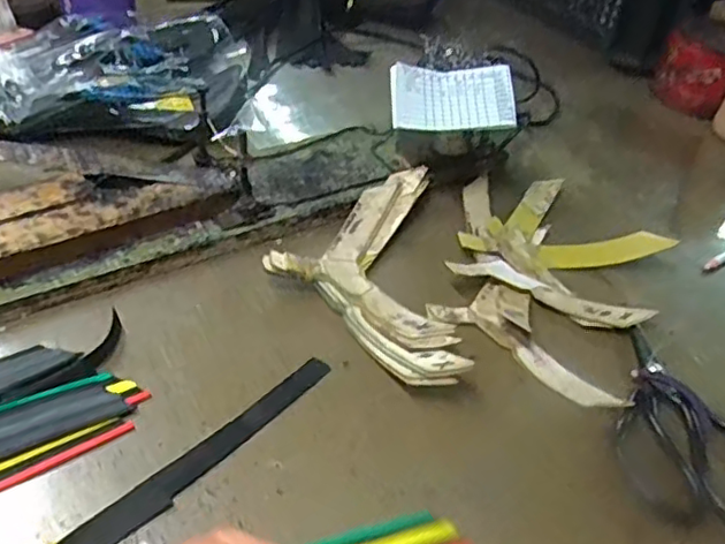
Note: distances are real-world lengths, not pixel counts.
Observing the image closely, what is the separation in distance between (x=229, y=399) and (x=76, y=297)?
149 mm

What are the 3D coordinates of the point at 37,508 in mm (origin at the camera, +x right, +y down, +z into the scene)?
(-186, 135, 392)

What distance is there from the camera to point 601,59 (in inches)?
37.87

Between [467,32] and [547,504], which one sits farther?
[467,32]

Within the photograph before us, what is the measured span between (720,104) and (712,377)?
46.0 cm

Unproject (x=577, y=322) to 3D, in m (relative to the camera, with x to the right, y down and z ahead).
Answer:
(0.174, 0.041, 0.555)

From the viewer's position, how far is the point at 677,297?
59.5cm

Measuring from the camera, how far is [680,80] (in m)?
0.866

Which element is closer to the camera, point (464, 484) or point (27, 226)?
point (464, 484)

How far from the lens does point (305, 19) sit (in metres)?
0.896

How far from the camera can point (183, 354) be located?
48.7cm

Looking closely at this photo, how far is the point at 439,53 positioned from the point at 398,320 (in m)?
0.267

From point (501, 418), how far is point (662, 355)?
157 mm

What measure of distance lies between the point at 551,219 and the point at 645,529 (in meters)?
0.317

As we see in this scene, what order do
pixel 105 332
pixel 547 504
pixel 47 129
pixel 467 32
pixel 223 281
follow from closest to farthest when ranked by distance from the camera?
1. pixel 547 504
2. pixel 105 332
3. pixel 223 281
4. pixel 47 129
5. pixel 467 32

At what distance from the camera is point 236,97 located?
2.260 feet

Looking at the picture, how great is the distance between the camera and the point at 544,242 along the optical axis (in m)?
0.636

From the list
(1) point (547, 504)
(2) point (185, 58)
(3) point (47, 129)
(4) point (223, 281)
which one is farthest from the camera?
(2) point (185, 58)

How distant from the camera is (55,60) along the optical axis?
69.5 cm

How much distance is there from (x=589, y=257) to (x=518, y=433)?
0.205 meters

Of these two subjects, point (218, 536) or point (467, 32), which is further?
point (467, 32)

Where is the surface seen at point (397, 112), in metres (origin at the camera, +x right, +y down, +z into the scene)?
(0.030, -0.138, 0.596)

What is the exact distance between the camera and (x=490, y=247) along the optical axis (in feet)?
1.972
